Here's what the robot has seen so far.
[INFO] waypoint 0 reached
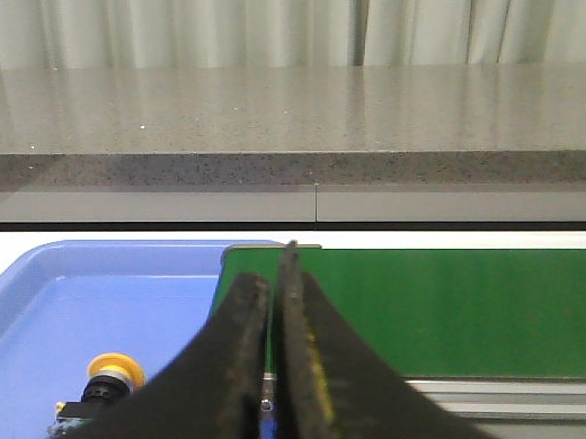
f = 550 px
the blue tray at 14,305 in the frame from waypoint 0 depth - 47.5 centimeters
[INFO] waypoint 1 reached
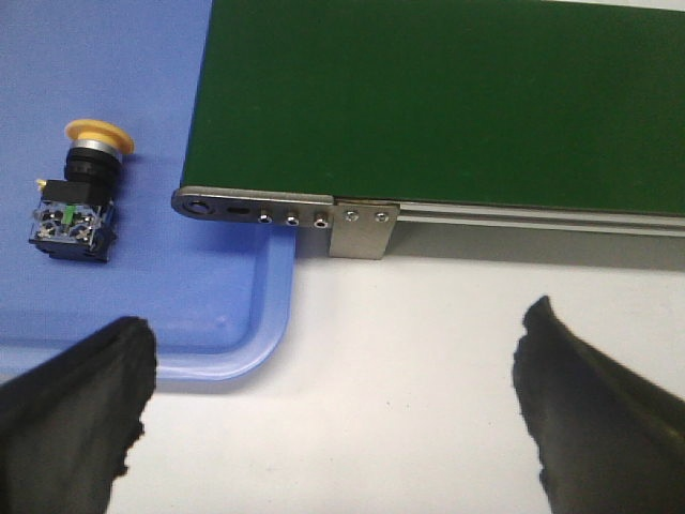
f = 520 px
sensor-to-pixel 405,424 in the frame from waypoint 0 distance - 6.6 centimeters
